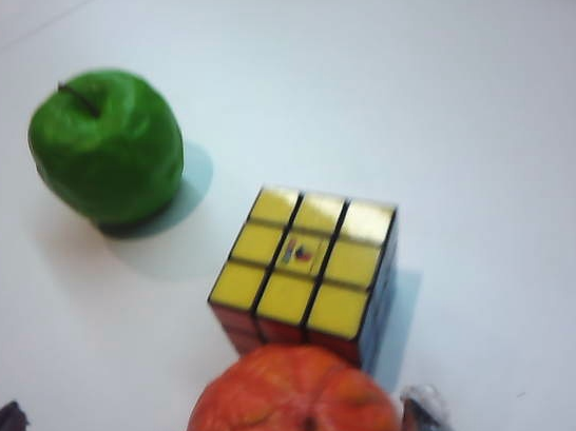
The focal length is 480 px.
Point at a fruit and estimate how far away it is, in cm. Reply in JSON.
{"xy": [291, 410], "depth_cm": 13.5}
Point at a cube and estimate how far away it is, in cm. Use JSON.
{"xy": [305, 276], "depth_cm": 17.3}
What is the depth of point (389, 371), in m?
0.20
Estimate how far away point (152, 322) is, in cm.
24.5
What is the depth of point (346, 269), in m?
0.17
